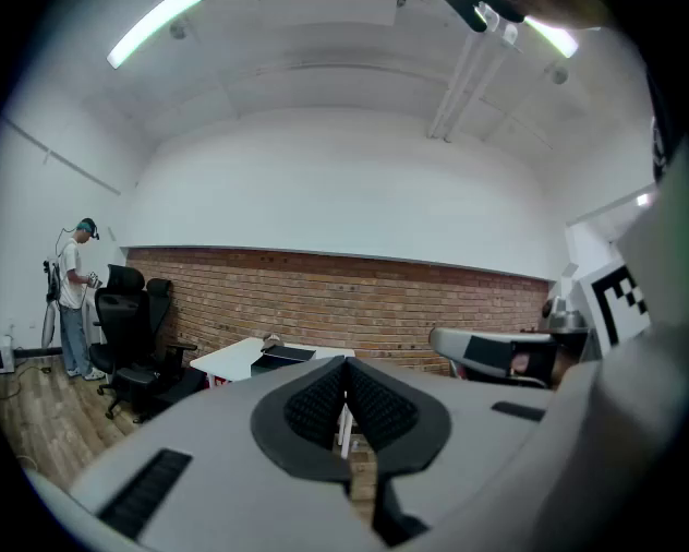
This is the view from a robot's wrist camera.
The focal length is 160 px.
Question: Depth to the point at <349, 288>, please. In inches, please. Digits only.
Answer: 49.6

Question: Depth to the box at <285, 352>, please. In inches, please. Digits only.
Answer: 31.9

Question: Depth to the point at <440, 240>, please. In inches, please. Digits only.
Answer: 46.2

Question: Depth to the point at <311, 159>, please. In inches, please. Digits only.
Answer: 49.3

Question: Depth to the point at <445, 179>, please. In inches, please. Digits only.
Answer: 49.3

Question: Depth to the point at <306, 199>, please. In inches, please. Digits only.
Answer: 47.2

